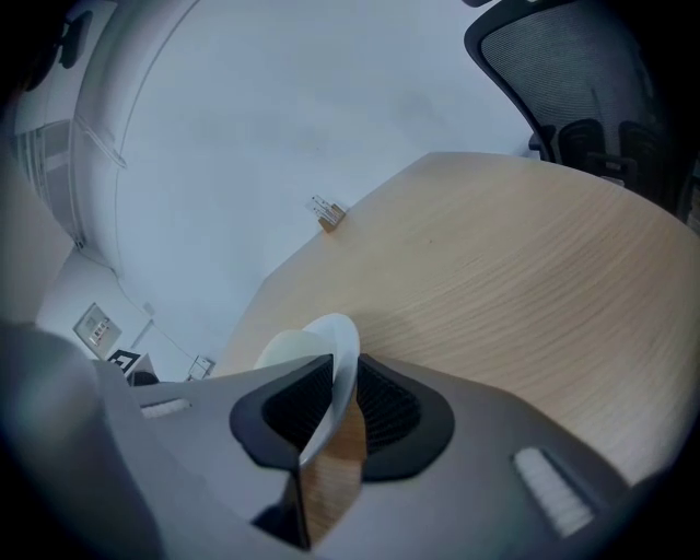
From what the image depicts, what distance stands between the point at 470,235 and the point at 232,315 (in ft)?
4.403

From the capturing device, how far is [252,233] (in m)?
0.667

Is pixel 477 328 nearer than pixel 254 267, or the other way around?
pixel 477 328

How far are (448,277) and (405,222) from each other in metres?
0.151

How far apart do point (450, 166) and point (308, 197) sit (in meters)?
0.471

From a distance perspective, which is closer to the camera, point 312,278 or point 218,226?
point 312,278

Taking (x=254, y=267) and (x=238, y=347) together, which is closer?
(x=238, y=347)

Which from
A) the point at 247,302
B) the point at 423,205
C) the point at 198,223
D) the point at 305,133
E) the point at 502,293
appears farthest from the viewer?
the point at 247,302

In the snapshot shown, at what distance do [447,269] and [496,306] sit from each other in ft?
0.203

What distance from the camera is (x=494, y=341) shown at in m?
0.087

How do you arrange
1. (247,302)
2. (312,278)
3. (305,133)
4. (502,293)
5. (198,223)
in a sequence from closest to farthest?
(502,293) → (312,278) → (305,133) → (198,223) → (247,302)

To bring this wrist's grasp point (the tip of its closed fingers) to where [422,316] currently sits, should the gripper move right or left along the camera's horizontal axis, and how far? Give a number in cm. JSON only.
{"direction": "right", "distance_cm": 7.4}

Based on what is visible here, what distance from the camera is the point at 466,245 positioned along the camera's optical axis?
6.03 inches

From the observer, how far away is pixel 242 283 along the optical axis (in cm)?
84.5

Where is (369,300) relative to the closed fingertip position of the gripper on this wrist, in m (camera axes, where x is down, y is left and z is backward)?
(-0.023, -0.032, -0.097)

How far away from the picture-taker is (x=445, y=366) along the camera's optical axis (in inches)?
3.96

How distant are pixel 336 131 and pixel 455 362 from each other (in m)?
0.646

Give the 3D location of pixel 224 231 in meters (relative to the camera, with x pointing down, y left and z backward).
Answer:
(-0.213, 0.584, -0.662)

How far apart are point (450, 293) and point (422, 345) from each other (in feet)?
0.172

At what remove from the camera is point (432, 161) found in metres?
0.376

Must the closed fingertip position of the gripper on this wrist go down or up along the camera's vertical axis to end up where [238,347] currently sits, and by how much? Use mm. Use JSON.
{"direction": "down", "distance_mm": 163}

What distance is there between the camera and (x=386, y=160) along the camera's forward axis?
1.601 feet

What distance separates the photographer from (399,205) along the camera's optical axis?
1.067 ft

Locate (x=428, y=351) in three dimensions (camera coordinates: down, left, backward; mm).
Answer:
(59, -63, -117)

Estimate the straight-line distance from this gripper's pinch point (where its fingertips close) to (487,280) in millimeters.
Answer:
134

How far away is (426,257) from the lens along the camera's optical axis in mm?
184

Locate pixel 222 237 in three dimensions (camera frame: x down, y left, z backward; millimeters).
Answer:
(-187, 612, -682)
